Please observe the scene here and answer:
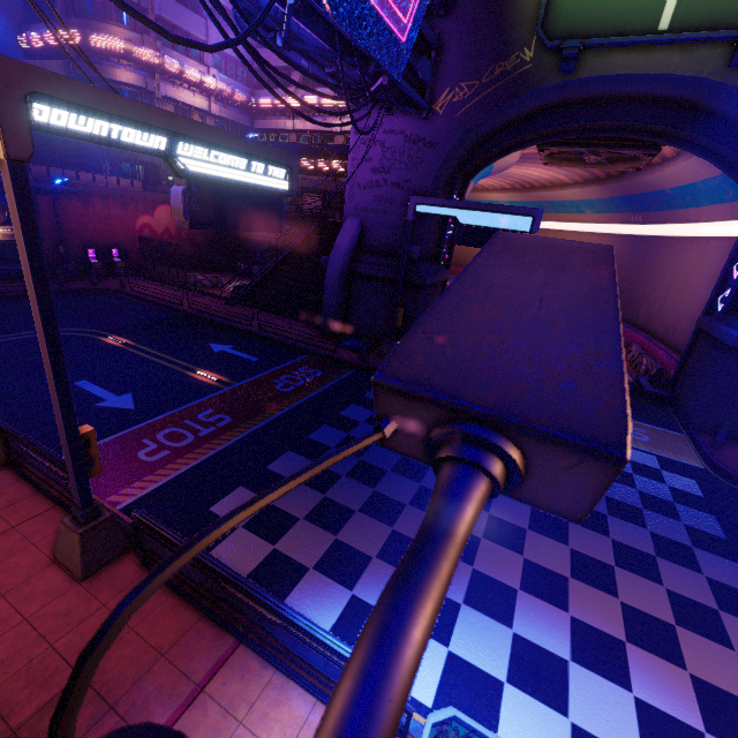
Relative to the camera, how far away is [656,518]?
973 centimetres

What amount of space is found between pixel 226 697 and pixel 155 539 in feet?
8.22

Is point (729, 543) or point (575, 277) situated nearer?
point (575, 277)

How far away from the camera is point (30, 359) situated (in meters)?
13.7

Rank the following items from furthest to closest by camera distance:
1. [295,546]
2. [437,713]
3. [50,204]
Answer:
[50,204], [295,546], [437,713]

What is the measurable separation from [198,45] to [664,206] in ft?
97.8

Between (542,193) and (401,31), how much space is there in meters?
32.1

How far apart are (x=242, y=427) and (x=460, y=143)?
15.3m

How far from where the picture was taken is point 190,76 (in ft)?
93.1

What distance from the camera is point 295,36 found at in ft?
36.0

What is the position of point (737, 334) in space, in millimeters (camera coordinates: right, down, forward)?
(13167, -1216, 13188)

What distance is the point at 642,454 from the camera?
41.8ft

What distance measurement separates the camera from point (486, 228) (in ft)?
47.9

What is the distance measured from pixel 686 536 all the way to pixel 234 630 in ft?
34.8

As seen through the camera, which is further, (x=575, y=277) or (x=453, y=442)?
(x=575, y=277)

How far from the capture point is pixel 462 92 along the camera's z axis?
50.8 ft

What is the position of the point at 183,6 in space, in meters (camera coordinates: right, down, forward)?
(-13.55, -26.55, 27.02)

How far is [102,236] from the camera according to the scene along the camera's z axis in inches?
1033

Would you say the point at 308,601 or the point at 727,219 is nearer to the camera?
the point at 308,601

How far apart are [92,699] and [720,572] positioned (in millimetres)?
11975

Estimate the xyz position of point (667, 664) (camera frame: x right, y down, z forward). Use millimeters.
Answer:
(5052, 5013, 6254)

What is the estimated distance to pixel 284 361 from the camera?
54.1 feet

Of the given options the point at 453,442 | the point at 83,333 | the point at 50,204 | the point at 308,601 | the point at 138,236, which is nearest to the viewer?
the point at 453,442
